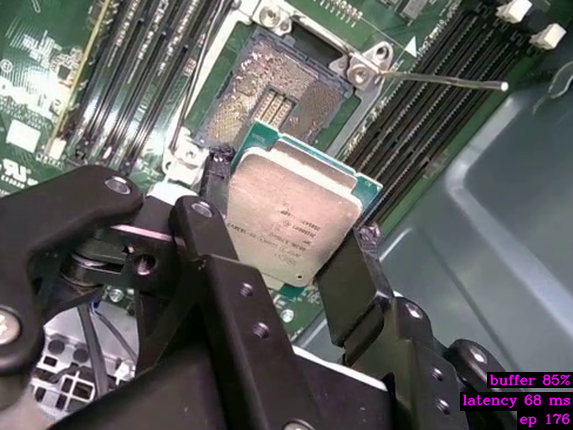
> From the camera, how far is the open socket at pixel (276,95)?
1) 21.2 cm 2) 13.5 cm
1) 21.2 cm
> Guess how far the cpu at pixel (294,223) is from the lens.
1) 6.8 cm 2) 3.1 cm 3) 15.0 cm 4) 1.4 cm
3) 15.0 cm
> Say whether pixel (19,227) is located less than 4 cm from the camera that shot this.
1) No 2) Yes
1) No
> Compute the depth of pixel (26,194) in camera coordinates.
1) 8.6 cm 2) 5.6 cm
1) 8.6 cm
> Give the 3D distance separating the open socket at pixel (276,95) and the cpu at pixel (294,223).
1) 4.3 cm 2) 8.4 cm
2) 8.4 cm
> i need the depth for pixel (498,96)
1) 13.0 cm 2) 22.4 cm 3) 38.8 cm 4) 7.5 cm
2) 22.4 cm
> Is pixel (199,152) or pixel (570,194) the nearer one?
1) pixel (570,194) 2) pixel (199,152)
1) pixel (570,194)
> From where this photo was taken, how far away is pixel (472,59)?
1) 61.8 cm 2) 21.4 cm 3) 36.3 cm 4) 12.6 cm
2) 21.4 cm
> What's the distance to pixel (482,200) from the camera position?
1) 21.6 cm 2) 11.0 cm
1) 21.6 cm
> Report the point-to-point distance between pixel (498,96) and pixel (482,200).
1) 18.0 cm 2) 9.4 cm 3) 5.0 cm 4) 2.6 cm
3) 5.0 cm
